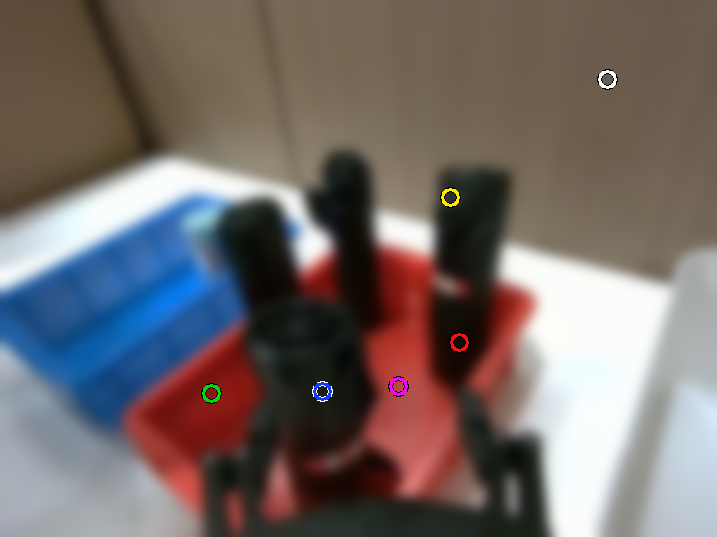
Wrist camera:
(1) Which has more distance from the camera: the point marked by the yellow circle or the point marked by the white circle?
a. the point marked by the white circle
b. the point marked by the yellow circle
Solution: a
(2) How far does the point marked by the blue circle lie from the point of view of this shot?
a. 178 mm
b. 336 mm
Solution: a
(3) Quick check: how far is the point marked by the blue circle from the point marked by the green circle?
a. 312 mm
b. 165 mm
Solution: b
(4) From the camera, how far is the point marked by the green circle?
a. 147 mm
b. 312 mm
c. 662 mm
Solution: b
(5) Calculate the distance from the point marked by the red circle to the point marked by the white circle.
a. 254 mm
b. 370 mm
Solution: a
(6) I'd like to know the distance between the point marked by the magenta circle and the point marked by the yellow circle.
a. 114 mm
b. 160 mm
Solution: b
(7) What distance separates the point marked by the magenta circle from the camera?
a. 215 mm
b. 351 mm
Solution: b
